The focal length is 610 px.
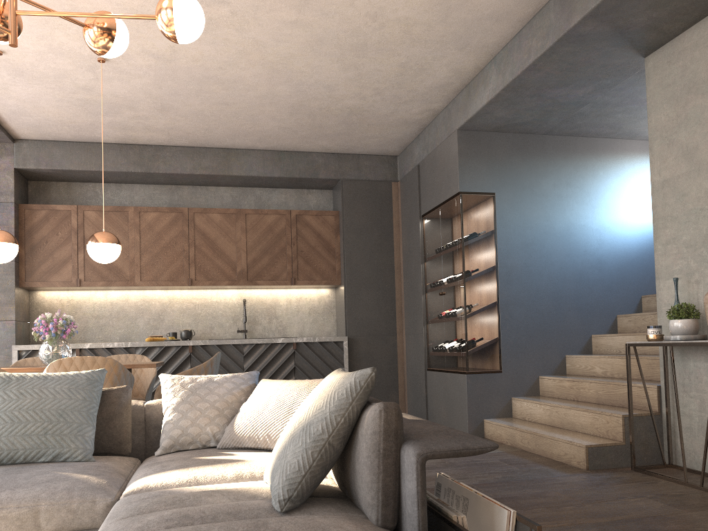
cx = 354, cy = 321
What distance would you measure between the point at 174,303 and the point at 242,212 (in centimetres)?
129

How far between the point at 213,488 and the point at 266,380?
102cm

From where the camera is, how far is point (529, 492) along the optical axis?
341 cm

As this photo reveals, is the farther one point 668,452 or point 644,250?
point 644,250

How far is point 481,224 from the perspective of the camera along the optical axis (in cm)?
549

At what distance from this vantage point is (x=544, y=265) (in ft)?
18.4

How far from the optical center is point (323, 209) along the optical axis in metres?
7.42

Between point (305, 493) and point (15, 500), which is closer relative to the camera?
point (305, 493)

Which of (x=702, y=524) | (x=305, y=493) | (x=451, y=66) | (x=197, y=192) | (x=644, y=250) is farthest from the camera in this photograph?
(x=197, y=192)

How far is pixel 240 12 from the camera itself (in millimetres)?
4011

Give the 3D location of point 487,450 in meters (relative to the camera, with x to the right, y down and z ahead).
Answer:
(0.37, 0.35, 1.67)

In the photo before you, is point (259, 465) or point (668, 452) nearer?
point (259, 465)

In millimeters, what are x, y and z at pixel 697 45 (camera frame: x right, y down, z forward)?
(2100, -1686, 3727)

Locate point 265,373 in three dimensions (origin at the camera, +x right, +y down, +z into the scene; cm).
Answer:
(-95, 56, 661)

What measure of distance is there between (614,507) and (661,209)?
2.08 m

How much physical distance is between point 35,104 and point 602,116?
495cm

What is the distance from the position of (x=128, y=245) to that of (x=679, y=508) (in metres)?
5.63

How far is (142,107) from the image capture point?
5.52 meters

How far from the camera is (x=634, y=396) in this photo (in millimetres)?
4311

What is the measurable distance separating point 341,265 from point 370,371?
528 centimetres

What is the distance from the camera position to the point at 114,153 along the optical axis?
6.43m

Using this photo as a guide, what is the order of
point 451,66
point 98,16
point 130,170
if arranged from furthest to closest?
point 130,170 > point 451,66 > point 98,16

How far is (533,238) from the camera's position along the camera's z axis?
5.60 metres
